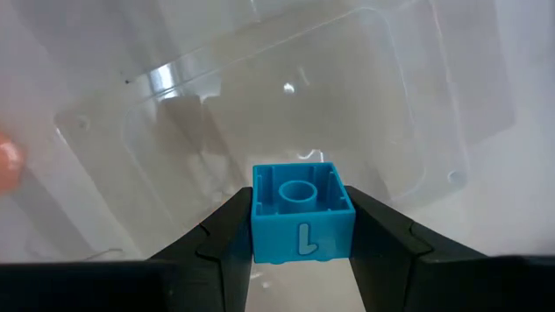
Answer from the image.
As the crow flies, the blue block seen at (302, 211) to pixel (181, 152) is 9.0 cm.
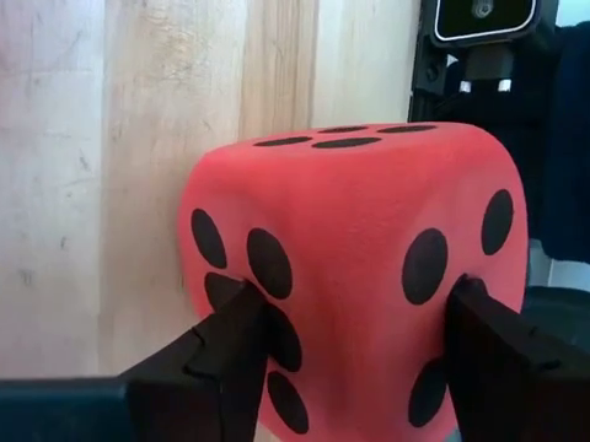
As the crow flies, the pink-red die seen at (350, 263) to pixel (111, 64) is 8.1 cm.
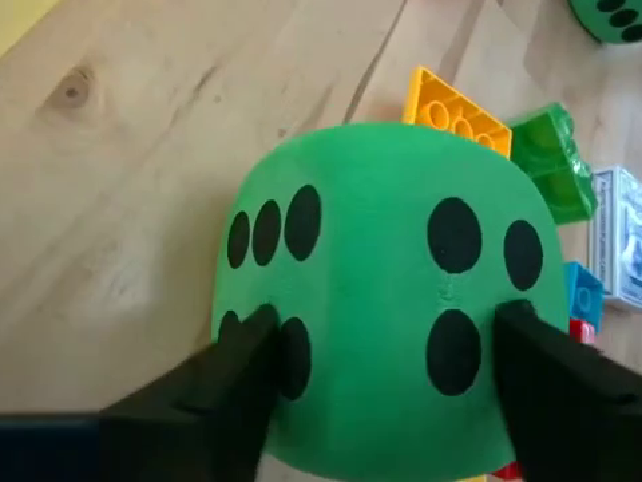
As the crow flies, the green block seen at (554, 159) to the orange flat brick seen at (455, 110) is 6.5 cm.
